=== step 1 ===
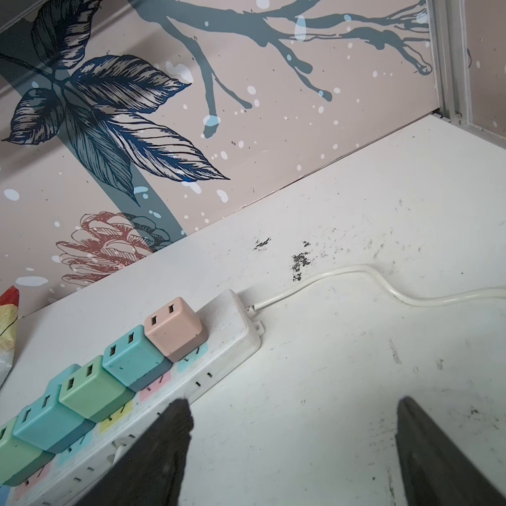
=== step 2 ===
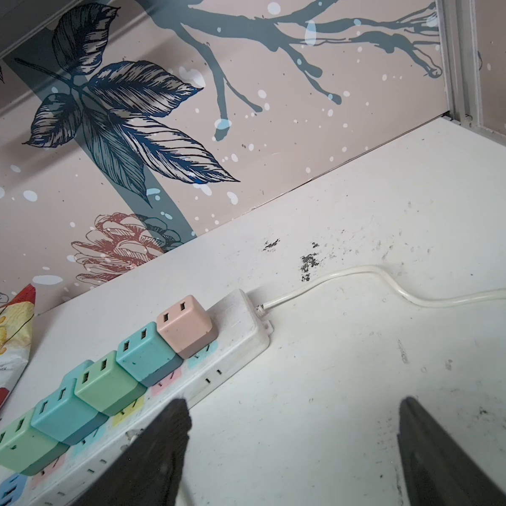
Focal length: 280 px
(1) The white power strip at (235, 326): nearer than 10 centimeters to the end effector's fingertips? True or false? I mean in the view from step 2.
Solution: False
